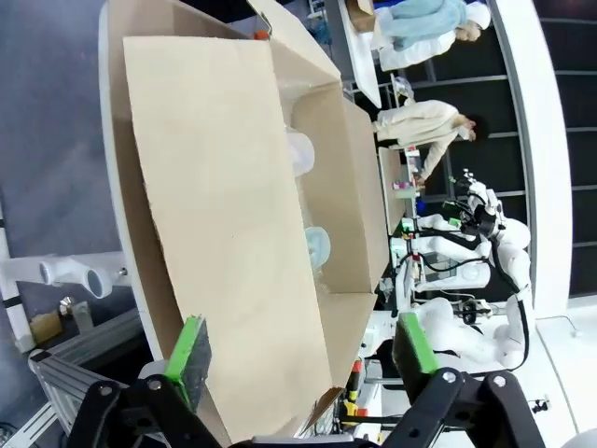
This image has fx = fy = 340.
Query: The teal case at (318, 248) or the spot at pixel (271, 246): which one is nearer the camera?
a. the teal case at (318, 248) b. the spot at pixel (271, 246)
Result: b. the spot at pixel (271, 246)
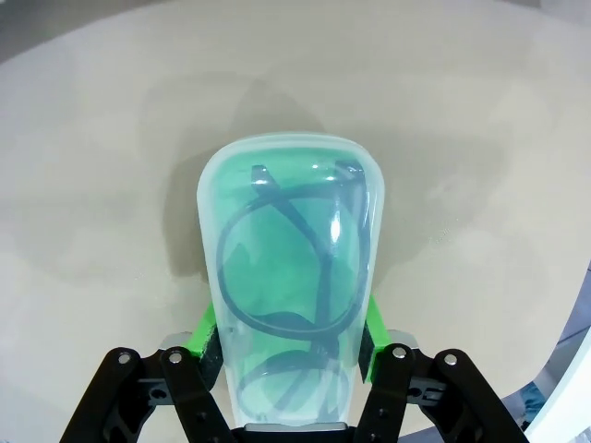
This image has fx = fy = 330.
Query: The spot at pixel (382, 295) or the teal case at (287, 250): which one is nearer the camera?
a. the spot at pixel (382, 295) b. the teal case at (287, 250)
Result: b. the teal case at (287, 250)
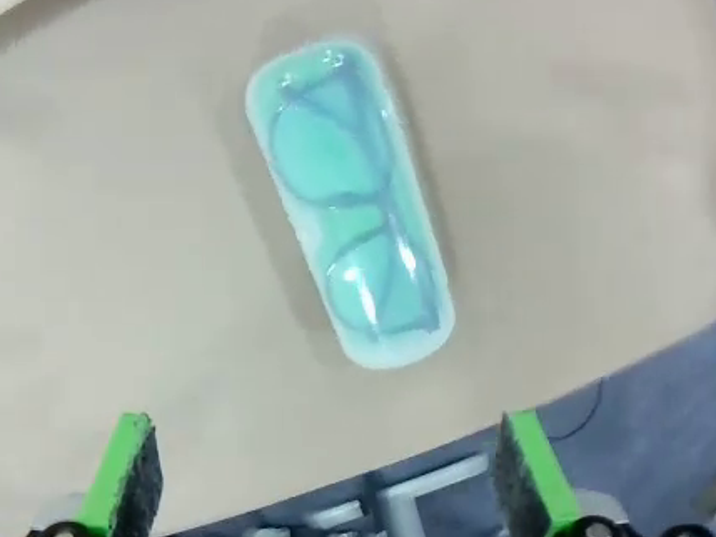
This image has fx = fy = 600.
Query: The spot at pixel (561, 412) or the spot at pixel (282, 406): which one is nearer the camera?
a. the spot at pixel (282, 406) b. the spot at pixel (561, 412)
Result: a. the spot at pixel (282, 406)
